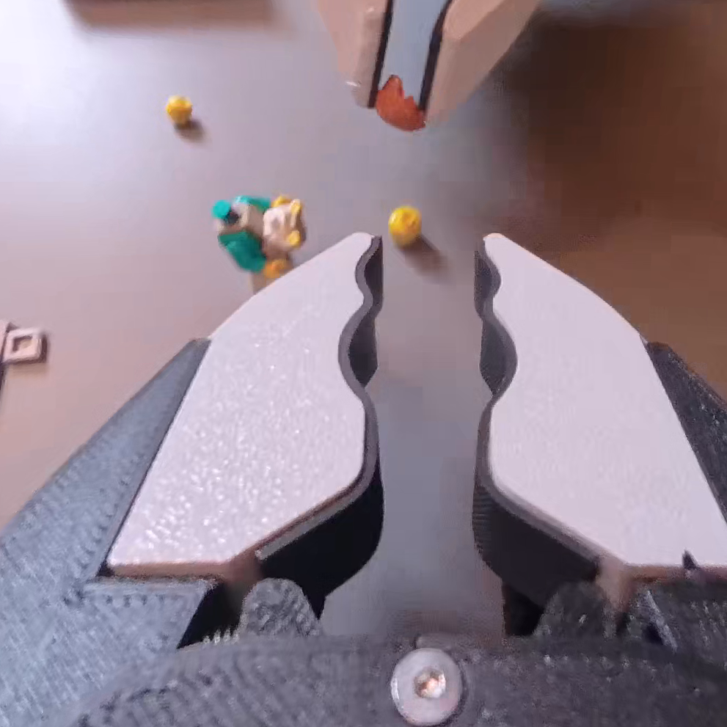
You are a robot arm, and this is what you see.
1. Estimate how far pixel <383, 441> lies from pixel <587, 107> in the physical scene.
A) 27.5 centimetres
B) 15.1 centimetres
B) 15.1 centimetres
2. What's the distance to pixel <499, 208> from the camera position?
A) 41.5 centimetres
B) 19.3 centimetres
C) 89.3 centimetres
B) 19.3 centimetres
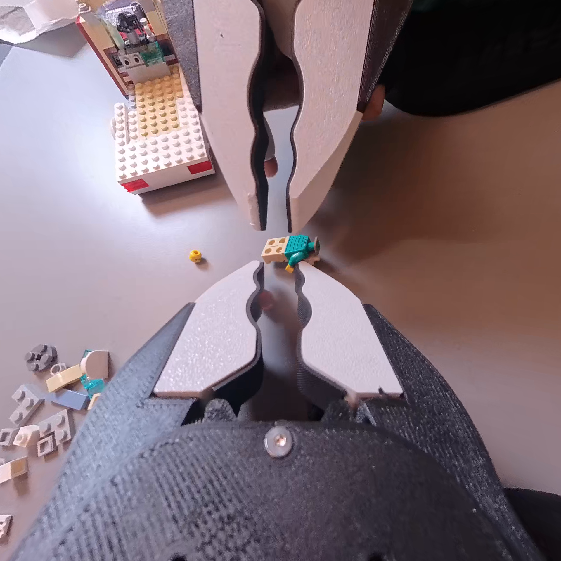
3. Estimate how far pixel <531, 378> lies from pixel <538, 262> in the physical scene.
A) 4.2 centimetres
B) 11.7 centimetres
C) 7.0 centimetres
D) 19.5 centimetres
C) 7.0 centimetres
4. What's the distance to pixel <165, 395> from the camera position?
A) 4.0 centimetres
B) 6.3 centimetres
B) 6.3 centimetres
